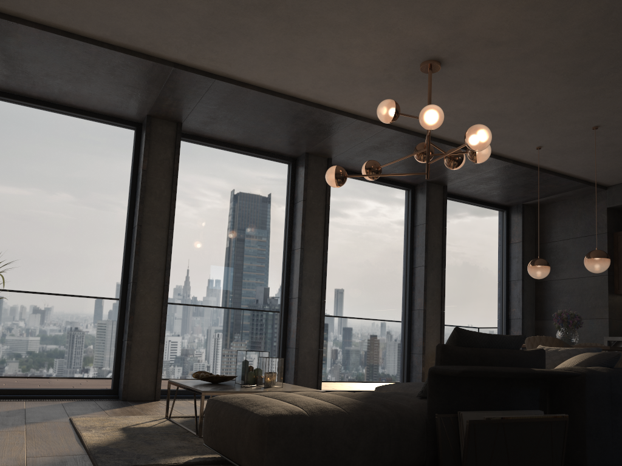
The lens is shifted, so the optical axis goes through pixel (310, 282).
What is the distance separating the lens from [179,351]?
5982 mm

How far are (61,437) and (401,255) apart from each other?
17.2 feet

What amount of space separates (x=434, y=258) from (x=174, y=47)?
447 centimetres

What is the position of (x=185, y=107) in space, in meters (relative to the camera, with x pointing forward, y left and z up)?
(5.51, 1.29, 1.79)

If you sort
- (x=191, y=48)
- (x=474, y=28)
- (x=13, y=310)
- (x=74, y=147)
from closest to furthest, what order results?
(x=474, y=28)
(x=191, y=48)
(x=13, y=310)
(x=74, y=147)

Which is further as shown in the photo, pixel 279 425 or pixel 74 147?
pixel 74 147

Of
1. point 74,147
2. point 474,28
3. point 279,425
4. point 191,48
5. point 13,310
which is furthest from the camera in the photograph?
point 74,147

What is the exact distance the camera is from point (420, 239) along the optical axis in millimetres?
7487

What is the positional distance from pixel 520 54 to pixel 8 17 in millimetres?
4027

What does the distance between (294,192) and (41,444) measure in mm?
4424

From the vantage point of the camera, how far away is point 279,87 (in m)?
5.08

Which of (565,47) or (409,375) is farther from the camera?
(409,375)

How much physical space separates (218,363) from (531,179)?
476 cm

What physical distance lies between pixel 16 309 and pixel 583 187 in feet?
23.6

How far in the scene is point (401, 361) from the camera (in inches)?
292

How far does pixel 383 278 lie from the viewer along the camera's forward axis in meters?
7.38

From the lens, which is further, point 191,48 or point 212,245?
point 212,245

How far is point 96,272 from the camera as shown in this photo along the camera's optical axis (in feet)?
18.5

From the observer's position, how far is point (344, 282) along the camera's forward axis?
708 centimetres

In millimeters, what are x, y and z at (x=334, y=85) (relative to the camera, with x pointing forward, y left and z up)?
(4991, -223, 1828)

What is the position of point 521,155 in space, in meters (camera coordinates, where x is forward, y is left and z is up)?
(6.51, -2.55, 1.54)

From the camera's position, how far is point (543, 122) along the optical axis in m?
5.56

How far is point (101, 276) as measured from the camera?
5.66 m
